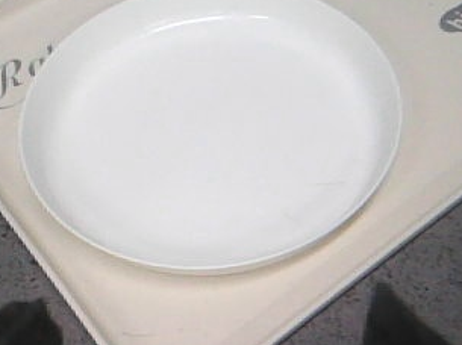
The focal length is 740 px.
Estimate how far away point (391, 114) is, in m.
0.358
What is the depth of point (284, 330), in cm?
30.1
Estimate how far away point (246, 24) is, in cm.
41.4
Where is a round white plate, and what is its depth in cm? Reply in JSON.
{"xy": [212, 124], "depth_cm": 37.6}
